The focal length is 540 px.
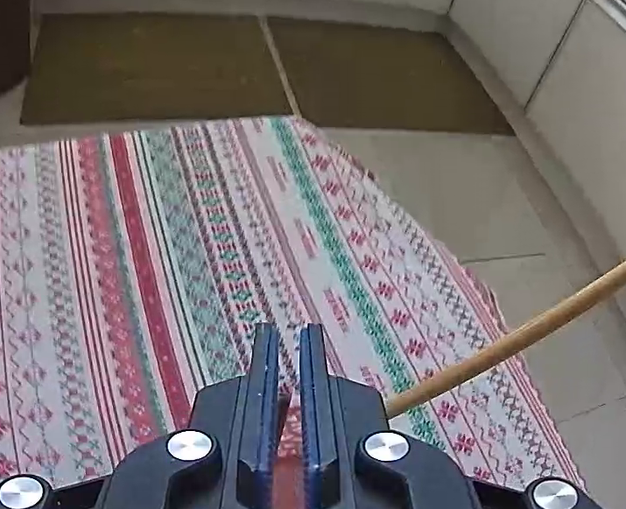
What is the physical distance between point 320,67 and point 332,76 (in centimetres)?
3.5

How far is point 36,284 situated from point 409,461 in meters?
0.366

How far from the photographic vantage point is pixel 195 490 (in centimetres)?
7.0

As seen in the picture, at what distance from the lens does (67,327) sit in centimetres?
35.7

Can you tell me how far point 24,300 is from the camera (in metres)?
0.357

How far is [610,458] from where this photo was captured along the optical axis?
26.83 inches

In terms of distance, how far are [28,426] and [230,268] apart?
0.196 metres

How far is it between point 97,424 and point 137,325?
8.2cm

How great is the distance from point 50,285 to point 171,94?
0.649 metres

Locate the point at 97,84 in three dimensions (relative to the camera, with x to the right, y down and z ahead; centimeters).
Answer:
(-39.7, -30.8, 90.3)

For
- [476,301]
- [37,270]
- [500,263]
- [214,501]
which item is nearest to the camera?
[214,501]

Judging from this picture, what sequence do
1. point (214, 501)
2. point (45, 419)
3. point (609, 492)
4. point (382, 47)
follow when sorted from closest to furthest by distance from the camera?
1. point (214, 501)
2. point (45, 419)
3. point (609, 492)
4. point (382, 47)

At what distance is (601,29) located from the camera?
79.0cm

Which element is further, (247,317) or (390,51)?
(390,51)

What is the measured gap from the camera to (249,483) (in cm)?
7.2

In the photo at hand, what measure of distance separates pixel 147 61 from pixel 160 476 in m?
1.039

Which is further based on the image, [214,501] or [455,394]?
[455,394]

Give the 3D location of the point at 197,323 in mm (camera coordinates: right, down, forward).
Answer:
(-84, 51, 387)

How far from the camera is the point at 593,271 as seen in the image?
91.4cm

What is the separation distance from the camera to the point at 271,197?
1.551 feet

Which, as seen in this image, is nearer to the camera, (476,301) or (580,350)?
(476,301)

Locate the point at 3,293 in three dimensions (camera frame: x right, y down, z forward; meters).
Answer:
(-0.229, 0.033, 0.355)

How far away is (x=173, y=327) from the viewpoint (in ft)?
1.249
